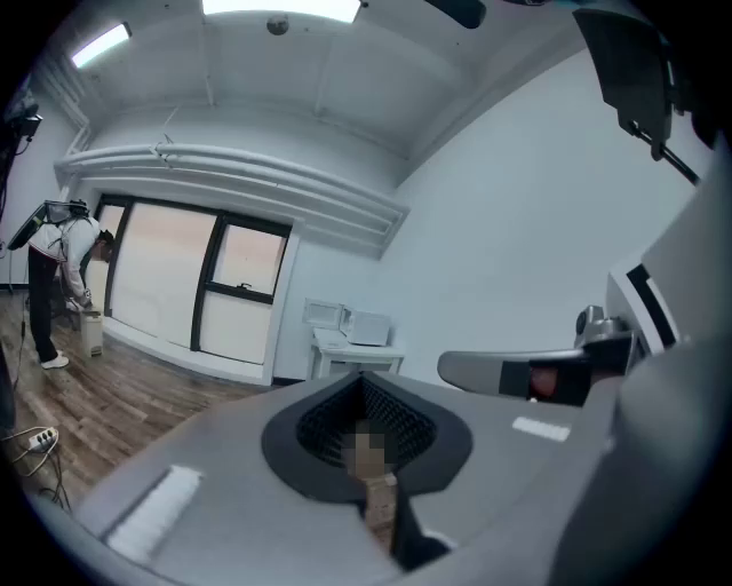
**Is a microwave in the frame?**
yes

